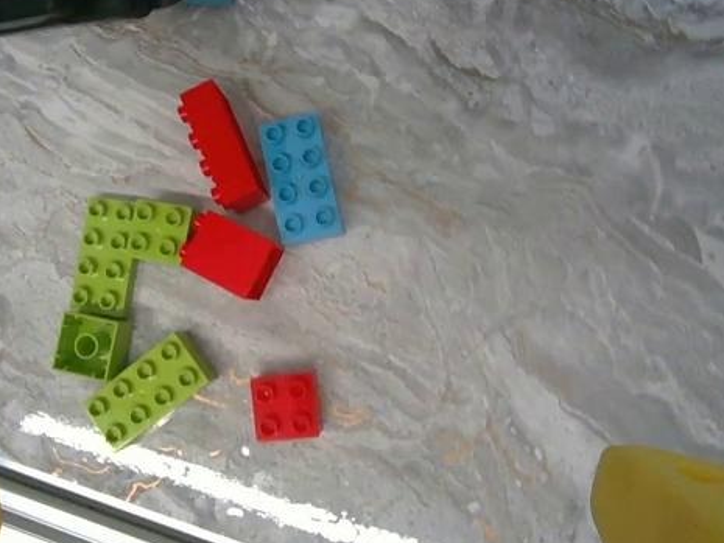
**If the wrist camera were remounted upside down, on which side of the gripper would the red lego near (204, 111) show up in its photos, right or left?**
right

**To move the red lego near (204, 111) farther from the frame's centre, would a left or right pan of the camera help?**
right

